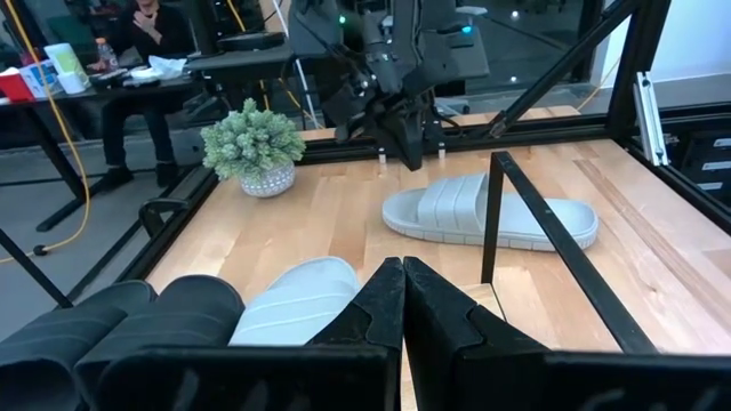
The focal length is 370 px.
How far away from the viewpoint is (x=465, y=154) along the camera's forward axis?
2.194 ft

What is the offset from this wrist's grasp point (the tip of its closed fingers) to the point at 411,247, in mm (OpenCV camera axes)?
(45, 29, 366)

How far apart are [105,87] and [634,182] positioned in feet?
7.512

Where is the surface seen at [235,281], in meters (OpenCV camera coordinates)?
(-0.166, 0.090, 0.460)

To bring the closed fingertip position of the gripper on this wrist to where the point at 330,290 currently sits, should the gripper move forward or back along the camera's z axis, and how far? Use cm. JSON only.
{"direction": "forward", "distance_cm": 20.9}

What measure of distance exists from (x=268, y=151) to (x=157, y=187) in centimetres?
247.7

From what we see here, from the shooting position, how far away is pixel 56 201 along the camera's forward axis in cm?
265.5

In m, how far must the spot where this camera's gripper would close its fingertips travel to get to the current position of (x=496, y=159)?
0.201

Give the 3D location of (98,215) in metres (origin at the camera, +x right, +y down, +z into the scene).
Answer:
(-1.774, 0.038, 2.403)

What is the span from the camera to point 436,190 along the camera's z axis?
474mm

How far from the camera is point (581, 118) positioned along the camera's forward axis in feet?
2.247

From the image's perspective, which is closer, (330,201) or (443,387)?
(443,387)

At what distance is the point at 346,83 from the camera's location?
0.410 metres

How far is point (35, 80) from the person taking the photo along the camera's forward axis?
184.7 centimetres

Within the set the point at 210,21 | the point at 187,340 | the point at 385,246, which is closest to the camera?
the point at 187,340

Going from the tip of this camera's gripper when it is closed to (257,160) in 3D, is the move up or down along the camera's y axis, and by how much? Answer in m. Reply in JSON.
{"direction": "up", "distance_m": 0.093}

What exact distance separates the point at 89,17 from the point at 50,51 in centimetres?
150.2

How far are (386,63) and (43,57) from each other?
2.353 metres

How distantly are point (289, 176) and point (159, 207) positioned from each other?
0.212 m

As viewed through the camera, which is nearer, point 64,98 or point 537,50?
point 64,98

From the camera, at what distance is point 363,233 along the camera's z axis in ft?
1.677

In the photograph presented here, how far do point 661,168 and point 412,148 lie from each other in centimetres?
40.0

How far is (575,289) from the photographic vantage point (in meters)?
0.387

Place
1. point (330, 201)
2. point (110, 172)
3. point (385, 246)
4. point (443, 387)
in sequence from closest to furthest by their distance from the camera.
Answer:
point (443, 387), point (385, 246), point (330, 201), point (110, 172)

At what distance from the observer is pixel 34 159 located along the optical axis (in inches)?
134.26

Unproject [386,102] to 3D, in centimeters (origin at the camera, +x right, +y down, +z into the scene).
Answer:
(2.1, -12.6, 43.6)

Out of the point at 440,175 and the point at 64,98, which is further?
the point at 64,98
